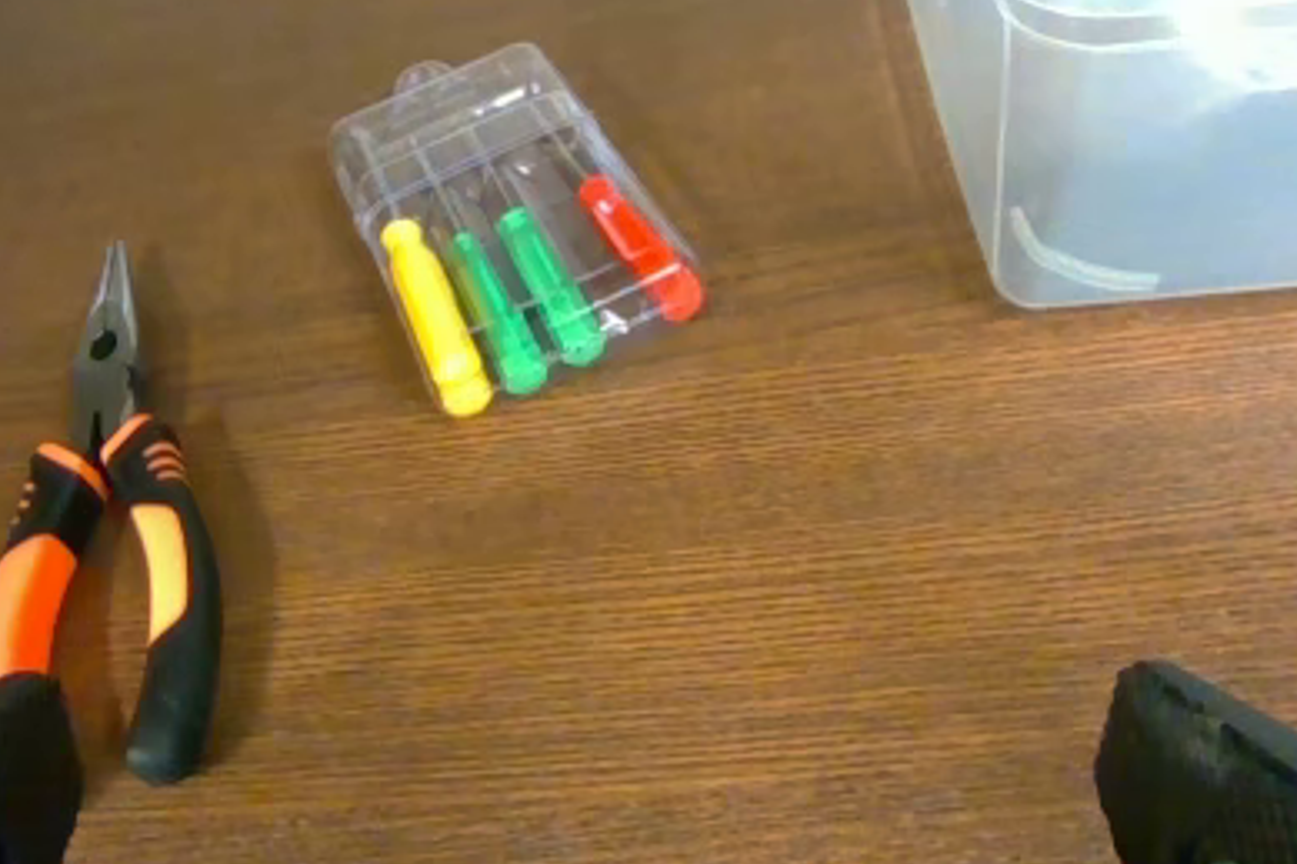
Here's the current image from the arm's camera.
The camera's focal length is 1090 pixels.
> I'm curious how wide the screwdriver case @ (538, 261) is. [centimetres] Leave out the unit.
7.2
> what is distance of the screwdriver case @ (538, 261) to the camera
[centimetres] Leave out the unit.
28.3
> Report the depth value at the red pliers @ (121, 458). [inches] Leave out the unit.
10.2
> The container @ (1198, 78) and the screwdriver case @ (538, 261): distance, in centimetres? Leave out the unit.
15.5
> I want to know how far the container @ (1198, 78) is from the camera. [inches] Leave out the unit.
7.6
